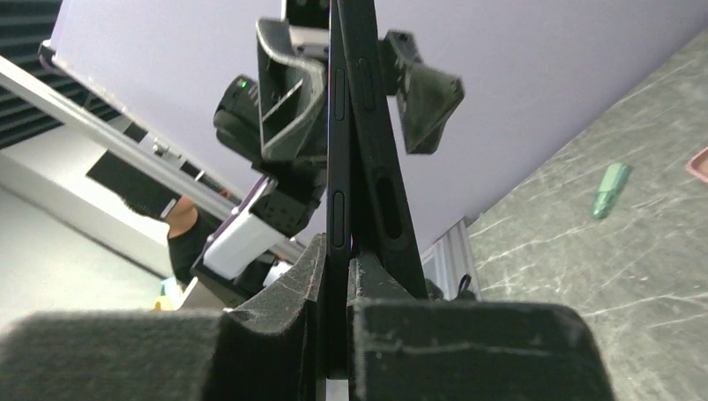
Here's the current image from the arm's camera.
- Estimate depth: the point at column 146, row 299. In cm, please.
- 294.4cm
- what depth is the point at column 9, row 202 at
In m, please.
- 2.800m
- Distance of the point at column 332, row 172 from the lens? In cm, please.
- 12.1cm
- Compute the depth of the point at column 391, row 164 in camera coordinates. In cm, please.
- 12.3cm
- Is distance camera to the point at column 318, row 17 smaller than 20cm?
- no
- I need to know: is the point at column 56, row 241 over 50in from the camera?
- yes
